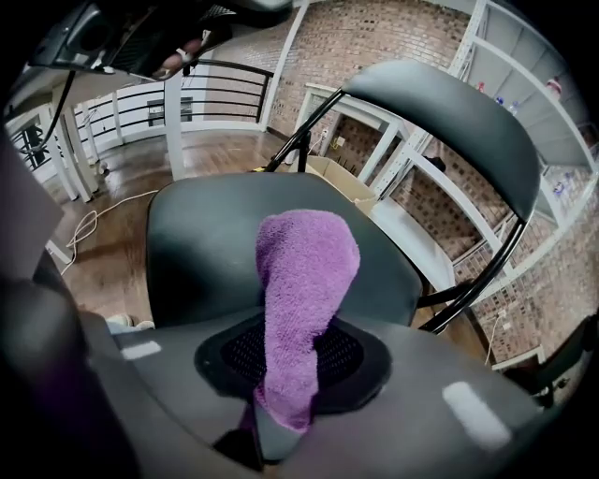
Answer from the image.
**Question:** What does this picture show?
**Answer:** A wide-angle view from a gripper holding a purple cloth in front of a dark folding chair, in a room with brick walls, a wooden floor and white shelving.

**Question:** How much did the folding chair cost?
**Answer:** I can't tell its price from a photo.

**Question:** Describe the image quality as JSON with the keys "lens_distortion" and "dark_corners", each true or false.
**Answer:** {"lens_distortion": true, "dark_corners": true}

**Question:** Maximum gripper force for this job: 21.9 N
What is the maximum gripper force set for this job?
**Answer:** 21.9 N

**Question:** Quick one: depth of the seat at pixel (201, 235), in centimetres? Round it. Answer in JSON.
**Answer:** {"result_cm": 14}

**Question:** Would the spot at pixel (197, 274) be farther from the viewpoint than the spot at pixel (247, 239)? Answer in JSON.
**Answer:** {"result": false}

